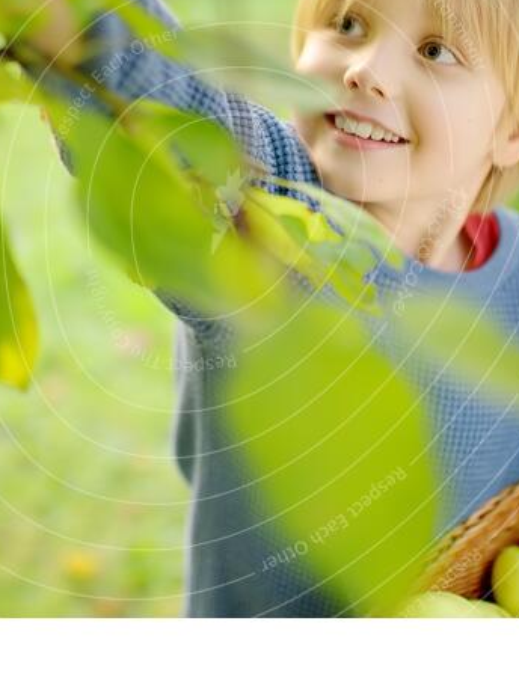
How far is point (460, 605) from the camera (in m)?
0.511
